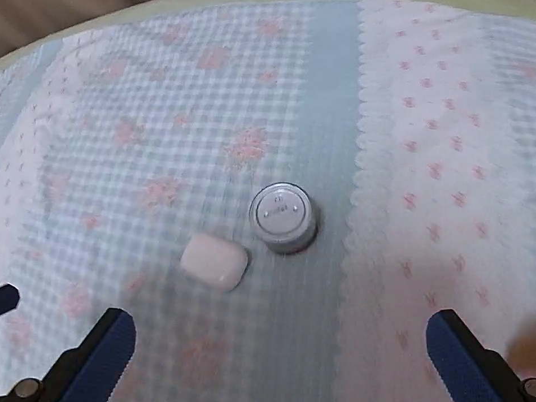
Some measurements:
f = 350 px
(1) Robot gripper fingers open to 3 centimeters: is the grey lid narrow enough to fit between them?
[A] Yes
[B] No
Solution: [B]
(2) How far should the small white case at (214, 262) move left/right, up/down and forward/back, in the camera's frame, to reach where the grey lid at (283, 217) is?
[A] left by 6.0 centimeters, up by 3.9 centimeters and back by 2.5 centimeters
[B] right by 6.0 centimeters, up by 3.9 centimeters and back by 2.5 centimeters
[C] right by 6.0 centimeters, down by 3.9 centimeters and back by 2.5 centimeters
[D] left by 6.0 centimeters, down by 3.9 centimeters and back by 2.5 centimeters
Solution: [B]
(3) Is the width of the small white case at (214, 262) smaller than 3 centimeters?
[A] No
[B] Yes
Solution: [A]
